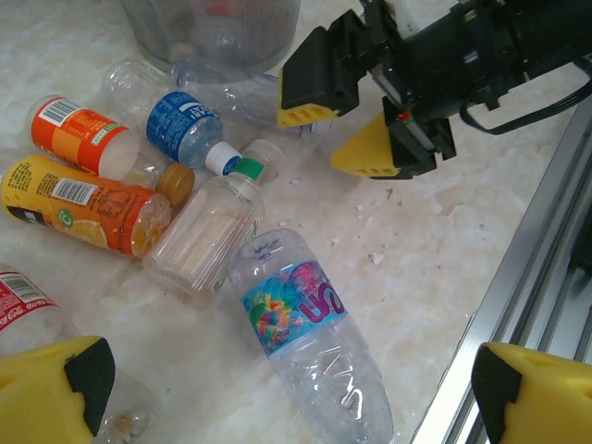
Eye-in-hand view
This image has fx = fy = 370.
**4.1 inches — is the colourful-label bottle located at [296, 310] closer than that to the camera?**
no

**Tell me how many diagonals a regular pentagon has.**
A regular pentagon has five diagonals.

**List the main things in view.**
Plastic bottles, a clear container, a black robot gripper, yellow-and-black fingertips, a metal rail

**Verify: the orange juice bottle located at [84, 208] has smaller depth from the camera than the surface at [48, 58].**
yes

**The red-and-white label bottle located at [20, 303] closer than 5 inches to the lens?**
no

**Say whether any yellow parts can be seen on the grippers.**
Yes, there are.

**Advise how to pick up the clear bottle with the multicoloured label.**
Grip it gently around the middle so the thin plastic doesn't crumple.

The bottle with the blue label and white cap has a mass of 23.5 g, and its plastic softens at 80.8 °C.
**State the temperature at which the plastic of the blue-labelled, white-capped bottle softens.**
80.8 °C

